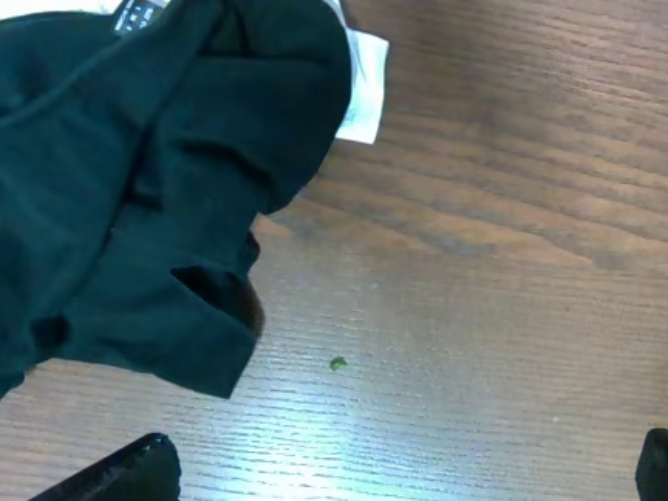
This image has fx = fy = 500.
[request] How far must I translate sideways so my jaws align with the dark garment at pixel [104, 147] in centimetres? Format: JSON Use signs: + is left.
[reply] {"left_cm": 11.9}
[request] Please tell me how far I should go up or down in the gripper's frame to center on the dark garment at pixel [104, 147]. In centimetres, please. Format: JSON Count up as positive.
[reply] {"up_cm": 3.1}
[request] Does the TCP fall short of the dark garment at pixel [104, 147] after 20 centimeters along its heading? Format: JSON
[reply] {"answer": false}
